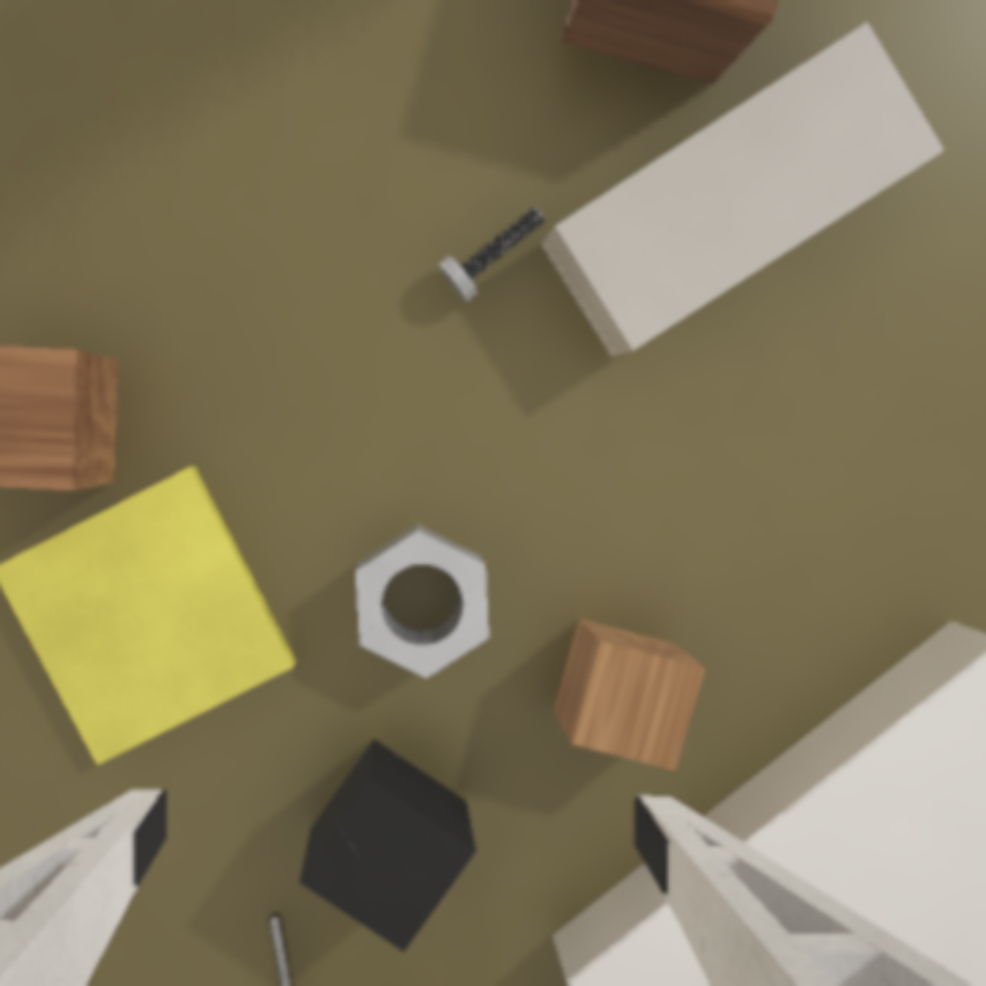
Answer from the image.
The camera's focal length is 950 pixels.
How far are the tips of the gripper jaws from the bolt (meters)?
0.196 m from the fingertips.
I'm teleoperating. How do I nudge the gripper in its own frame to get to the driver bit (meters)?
Go 0.039 m to the left, 0.112 m down and 0.171 m forward.
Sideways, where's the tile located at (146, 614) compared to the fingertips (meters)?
Maybe 0.080 m to the left.
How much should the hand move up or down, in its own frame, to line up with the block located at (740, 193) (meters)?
Around 0.122 m up, I think.
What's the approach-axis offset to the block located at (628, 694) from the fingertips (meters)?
Around 0.142 m to go.
